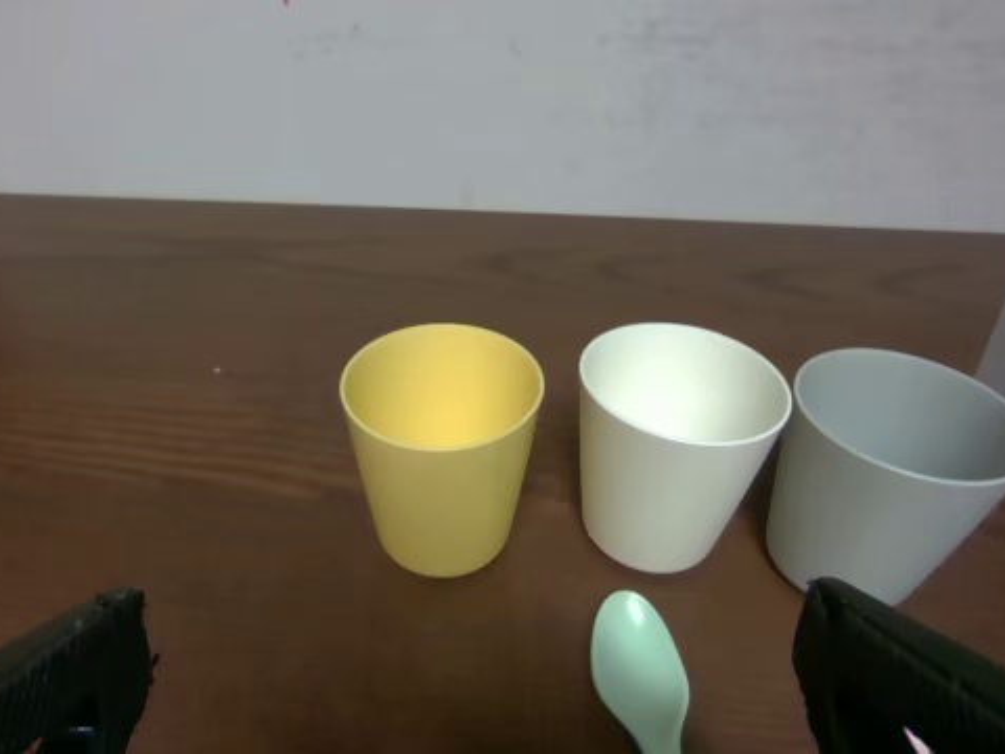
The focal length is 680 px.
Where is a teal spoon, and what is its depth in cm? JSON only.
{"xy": [637, 669], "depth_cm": 23.9}
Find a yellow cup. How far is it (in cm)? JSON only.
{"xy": [442, 380], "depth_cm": 29.3}
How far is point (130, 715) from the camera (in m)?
0.091
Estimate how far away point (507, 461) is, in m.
0.243
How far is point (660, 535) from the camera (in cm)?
26.1
